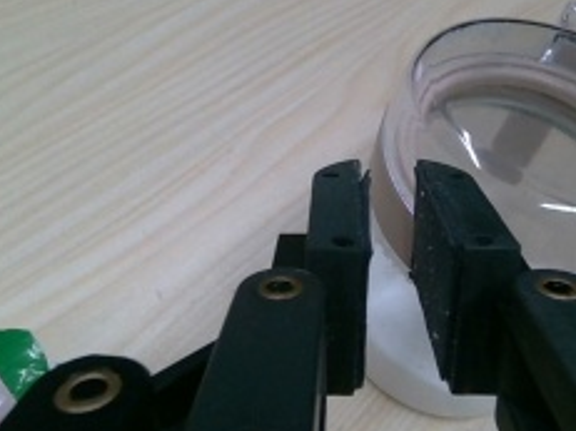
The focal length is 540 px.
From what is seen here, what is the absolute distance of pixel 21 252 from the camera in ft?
0.700

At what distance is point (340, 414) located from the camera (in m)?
0.182

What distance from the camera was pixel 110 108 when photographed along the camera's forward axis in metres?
0.259

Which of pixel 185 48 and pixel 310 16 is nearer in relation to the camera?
pixel 185 48

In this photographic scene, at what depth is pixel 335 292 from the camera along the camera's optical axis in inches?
3.14

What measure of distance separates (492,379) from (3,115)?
0.243 m

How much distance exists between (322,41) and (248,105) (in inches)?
2.59

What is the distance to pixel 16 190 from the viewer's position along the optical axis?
0.754ft

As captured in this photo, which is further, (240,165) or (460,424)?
(240,165)

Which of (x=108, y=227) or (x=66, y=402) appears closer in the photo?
(x=66, y=402)

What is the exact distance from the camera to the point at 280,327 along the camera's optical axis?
6.6 centimetres

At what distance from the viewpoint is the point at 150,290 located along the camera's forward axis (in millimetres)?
207

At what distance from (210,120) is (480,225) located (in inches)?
7.62

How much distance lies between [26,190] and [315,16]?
17.7 centimetres

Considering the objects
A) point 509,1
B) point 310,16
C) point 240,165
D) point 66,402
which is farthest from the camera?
point 509,1

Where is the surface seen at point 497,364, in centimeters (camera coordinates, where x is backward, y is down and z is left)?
(-7.7, 2.2, -3.1)

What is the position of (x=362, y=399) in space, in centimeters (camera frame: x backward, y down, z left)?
(-18.5, 6.4, -2.6)

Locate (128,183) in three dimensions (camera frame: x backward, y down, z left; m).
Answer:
(-0.234, -0.014, 0.065)

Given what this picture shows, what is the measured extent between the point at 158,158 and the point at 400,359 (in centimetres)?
13.7

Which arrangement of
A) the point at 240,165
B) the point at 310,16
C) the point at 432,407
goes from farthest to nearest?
the point at 310,16 > the point at 240,165 > the point at 432,407

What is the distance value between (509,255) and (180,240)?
16.2cm

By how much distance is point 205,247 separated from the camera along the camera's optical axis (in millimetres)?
218

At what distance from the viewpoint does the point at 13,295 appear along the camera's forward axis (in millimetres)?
204
